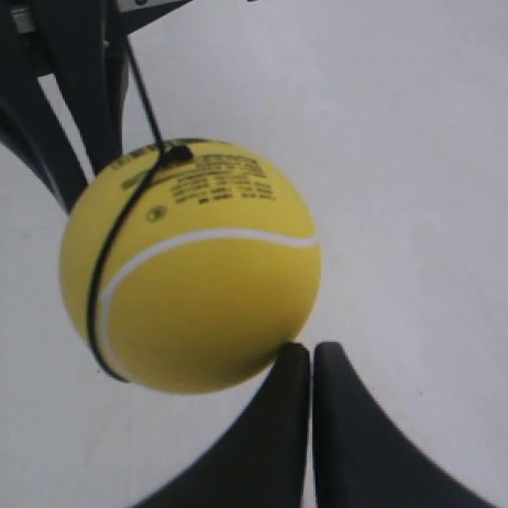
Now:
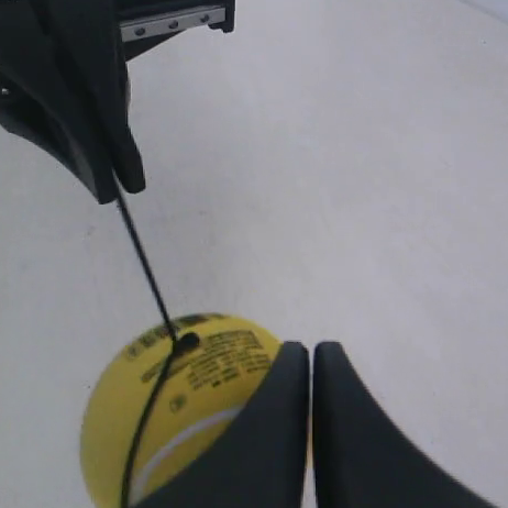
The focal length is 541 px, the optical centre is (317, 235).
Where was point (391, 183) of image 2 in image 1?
[425, 154]
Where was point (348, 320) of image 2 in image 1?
[382, 307]
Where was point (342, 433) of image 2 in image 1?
on the gripper
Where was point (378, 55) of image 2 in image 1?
[406, 12]
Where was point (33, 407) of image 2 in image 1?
[40, 395]
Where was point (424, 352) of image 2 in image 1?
[468, 345]
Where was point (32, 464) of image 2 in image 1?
[40, 460]
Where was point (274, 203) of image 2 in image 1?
[297, 174]
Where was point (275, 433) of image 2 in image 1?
on the gripper
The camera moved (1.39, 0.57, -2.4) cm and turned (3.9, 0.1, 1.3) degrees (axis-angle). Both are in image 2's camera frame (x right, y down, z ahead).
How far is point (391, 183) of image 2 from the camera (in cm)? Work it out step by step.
Match in image 1: (425, 154)
Lens distortion: small
With the camera's turn undone = (425, 154) rotated by (-3.9, -0.1, -1.3) degrees = (422, 189)
Parallax in x = 422 - 391 = 31 px
Pixels from centre = 422 - 317 = 105 px
Depth = (focal length * move right - pixels from centre * move ahead) / parallax = (541 * 1.39 - 105 * (-2.4)) / 31 = (751.99 - (-252)) / 31 = 1003.99 / 31 = 32.4 cm
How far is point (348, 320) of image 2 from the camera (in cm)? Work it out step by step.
Match in image 1: (382, 307)
Lens distortion: small
With the camera's turn undone = (382, 307) rotated by (-3.9, -0.1, -1.3) degrees = (384, 343)
Parallax in x = 384 - 348 = 36 px
Pixels from centre = 384 - 317 = 67 px
Depth = (focal length * move right - pixels from centre * move ahead) / parallax = (541 * 1.39 - 67 * (-2.4)) / 36 = (751.99 - (-160.8)) / 36 = 912.79 / 36 = 25.4 cm
